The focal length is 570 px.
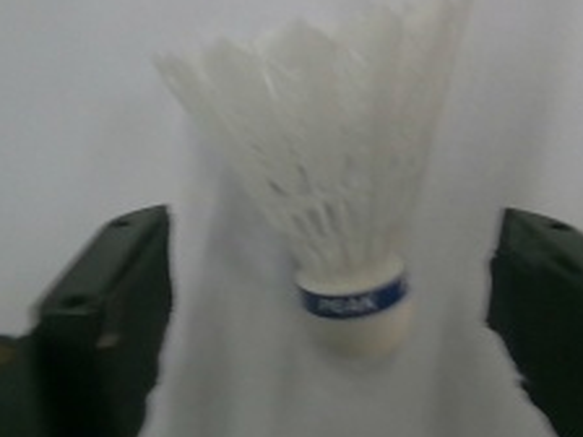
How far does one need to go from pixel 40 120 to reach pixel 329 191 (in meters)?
0.078

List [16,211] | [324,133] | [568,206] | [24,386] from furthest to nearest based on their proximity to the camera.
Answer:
[568,206] → [16,211] → [324,133] → [24,386]

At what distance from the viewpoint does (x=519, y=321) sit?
0.301 feet

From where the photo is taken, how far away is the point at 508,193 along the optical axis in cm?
15.9

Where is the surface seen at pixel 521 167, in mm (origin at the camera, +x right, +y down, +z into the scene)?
(64, -14, 160)

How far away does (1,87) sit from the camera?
14.0 cm

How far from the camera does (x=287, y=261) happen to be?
151 mm

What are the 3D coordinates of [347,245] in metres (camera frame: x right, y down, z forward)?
(0.012, 0.006, 0.122)

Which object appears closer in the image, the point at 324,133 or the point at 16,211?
the point at 324,133

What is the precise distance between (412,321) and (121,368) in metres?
0.101

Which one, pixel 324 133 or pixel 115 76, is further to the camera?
pixel 115 76

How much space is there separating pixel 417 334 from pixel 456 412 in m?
0.025

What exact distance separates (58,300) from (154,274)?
2.2 centimetres

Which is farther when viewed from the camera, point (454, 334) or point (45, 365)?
point (454, 334)

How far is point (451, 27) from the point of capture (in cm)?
15.6

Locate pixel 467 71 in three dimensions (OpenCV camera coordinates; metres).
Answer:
(0.048, -0.041, 0.157)

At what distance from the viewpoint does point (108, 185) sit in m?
0.144

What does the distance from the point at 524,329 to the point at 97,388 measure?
64mm

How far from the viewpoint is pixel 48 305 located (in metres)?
0.067

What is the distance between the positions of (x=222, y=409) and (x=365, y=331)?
46 mm

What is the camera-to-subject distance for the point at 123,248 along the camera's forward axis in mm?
83

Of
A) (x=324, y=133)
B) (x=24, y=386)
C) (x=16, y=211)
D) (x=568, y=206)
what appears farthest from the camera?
(x=568, y=206)

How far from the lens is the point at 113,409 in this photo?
68mm
